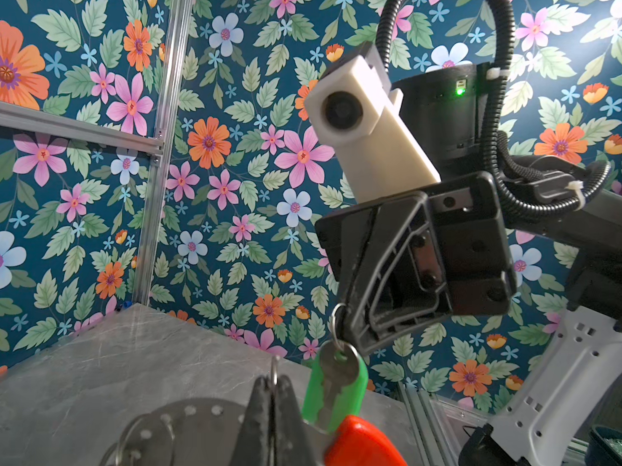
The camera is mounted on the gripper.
The green-tagged key at 337,383 is how far from the camera?
11.1 cm
How wide does the green-tagged key at 337,383 measure?
2.1 cm
